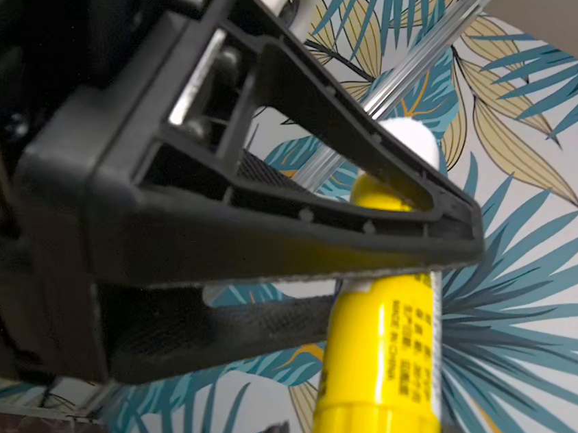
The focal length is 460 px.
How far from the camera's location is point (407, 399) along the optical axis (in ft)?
0.270

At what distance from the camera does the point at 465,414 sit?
1.882ft

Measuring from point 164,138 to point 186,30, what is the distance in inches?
1.02

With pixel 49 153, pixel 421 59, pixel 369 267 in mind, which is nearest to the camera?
pixel 49 153

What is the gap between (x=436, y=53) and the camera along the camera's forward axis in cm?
79.0

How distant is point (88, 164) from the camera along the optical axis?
0.067 m

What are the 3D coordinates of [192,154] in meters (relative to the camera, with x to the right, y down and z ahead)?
(-0.015, -0.009, 0.076)

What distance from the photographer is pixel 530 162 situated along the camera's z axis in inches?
25.42

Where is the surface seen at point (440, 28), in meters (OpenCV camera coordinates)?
(0.275, -0.318, 0.783)

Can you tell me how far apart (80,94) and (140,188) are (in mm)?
17

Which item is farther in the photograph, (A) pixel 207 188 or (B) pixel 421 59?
(B) pixel 421 59

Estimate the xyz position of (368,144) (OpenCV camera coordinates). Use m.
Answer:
(0.019, -0.016, 0.106)

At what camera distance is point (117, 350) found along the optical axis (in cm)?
10.6

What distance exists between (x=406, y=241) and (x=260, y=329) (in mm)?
43

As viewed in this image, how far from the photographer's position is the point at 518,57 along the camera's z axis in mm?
717

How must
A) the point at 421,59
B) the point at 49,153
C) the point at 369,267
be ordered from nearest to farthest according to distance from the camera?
the point at 49,153 < the point at 369,267 < the point at 421,59

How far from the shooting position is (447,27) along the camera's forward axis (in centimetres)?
78.0

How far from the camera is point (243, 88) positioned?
9.8 cm

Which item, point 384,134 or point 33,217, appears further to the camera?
point 384,134

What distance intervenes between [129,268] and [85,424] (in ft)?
2.741

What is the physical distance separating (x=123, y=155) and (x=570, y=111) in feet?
2.439

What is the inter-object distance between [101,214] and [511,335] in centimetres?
61.9

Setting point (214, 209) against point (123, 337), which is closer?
point (214, 209)
